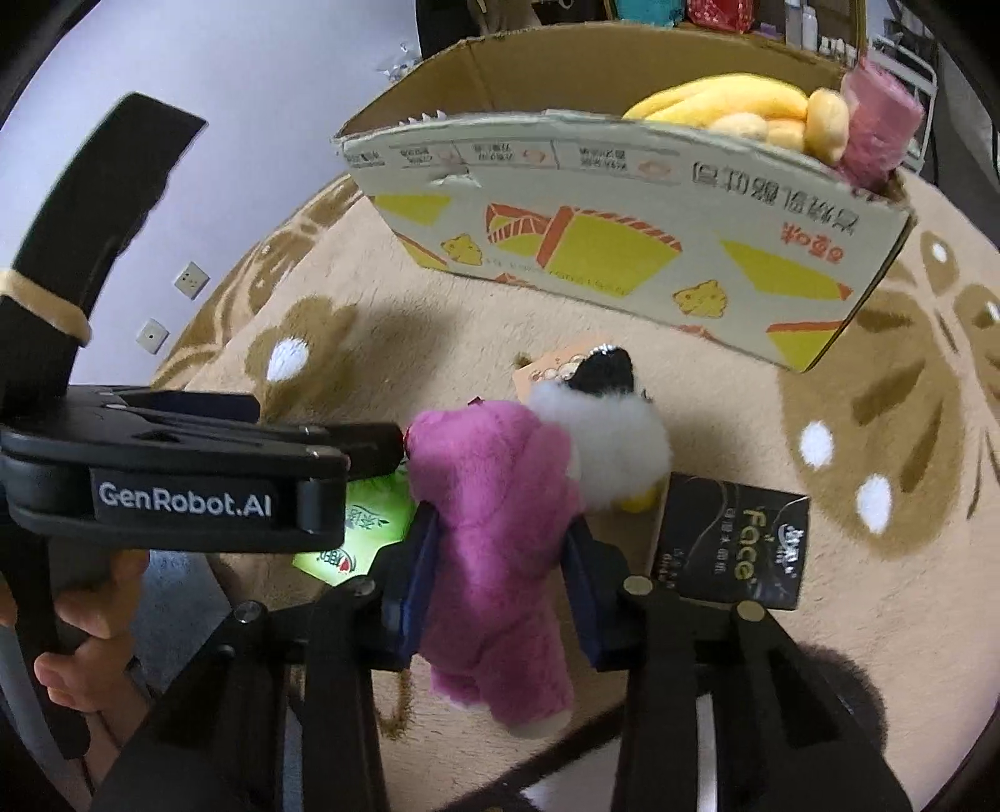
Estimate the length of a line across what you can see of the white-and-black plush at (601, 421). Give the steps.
True span ≈ 4.8 cm
Endpoints: (574, 373), (642, 494)
Apparent span = √((642 - 574)² + (494 - 373)²) = 139 px
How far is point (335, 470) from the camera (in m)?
0.07
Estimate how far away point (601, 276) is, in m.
0.17
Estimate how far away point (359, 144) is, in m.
0.14
